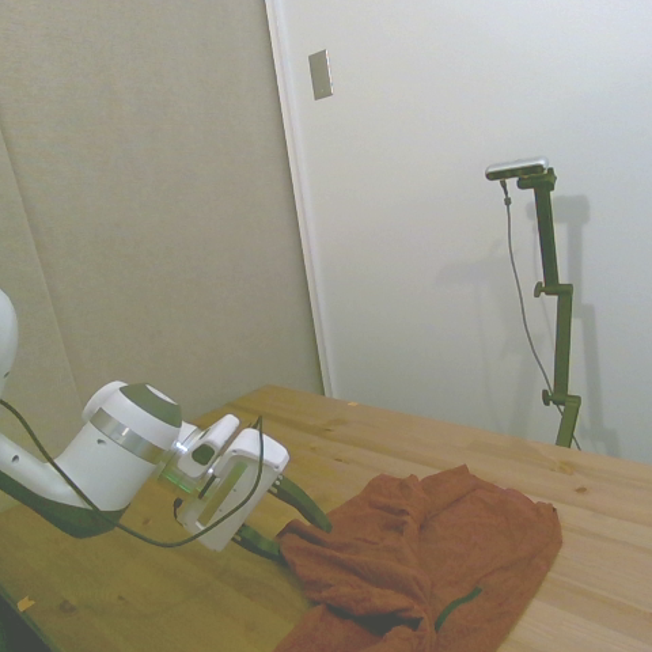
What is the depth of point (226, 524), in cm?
72.0
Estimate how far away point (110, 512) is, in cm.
58.5
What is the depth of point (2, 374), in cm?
47.3
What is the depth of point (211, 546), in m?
0.741
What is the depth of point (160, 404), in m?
0.614
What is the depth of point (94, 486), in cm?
57.1
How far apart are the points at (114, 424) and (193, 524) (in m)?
0.227
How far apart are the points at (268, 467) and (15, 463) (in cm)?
27.4
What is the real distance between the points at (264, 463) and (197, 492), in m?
0.107
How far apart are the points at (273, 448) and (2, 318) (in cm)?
34.1
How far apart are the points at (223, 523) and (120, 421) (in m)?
0.226
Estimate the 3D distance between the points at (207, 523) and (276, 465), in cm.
15.6
